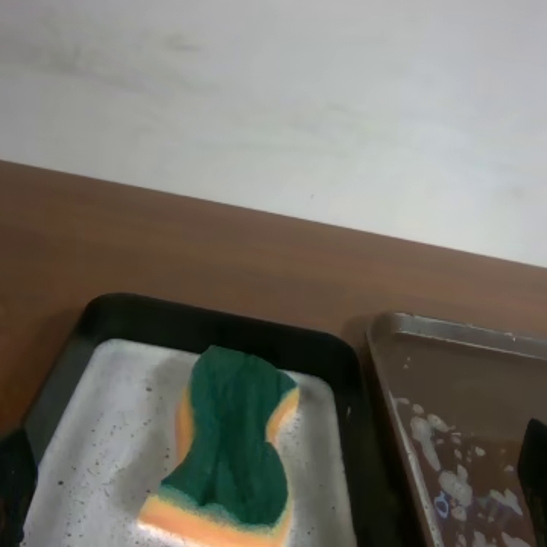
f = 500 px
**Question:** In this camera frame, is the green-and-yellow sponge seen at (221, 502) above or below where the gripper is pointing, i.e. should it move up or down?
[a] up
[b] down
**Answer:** [b] down

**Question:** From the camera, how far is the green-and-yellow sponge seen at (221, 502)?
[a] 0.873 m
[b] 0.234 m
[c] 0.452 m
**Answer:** [b] 0.234 m

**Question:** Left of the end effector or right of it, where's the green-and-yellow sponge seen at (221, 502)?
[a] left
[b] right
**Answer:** [a] left

